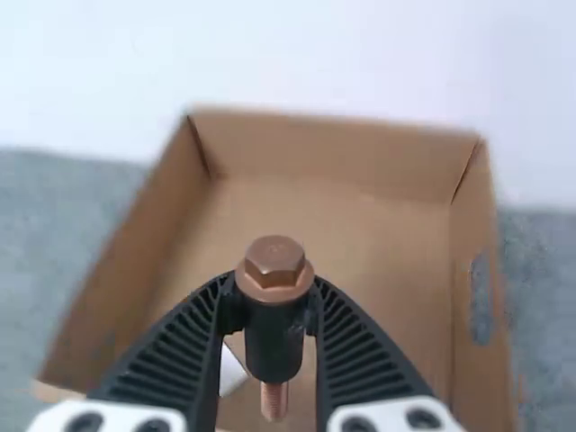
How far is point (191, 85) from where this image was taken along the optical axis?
0.28 meters

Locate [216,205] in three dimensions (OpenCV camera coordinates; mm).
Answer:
(-61, -8, 309)

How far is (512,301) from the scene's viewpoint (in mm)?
257

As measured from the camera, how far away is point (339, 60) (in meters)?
0.25

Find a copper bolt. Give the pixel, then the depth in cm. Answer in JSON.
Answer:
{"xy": [274, 268], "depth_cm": 10.7}

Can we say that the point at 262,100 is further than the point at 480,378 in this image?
Yes

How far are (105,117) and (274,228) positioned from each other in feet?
0.51

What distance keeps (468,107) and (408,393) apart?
218mm

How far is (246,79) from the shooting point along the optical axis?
26.9cm

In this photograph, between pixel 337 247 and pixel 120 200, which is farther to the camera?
pixel 120 200

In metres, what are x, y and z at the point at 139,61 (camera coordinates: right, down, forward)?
(-0.104, -0.102, 0.269)

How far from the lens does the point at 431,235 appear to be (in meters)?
0.29

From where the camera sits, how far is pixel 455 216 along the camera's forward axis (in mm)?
274

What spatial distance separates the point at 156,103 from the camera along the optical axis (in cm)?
29.5

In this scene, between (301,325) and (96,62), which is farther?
(96,62)

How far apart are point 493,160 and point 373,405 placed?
252 millimetres

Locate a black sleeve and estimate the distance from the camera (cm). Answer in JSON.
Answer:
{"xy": [272, 340], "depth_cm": 12.0}

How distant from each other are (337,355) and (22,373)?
231mm

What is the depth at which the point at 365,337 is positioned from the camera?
10.0 cm
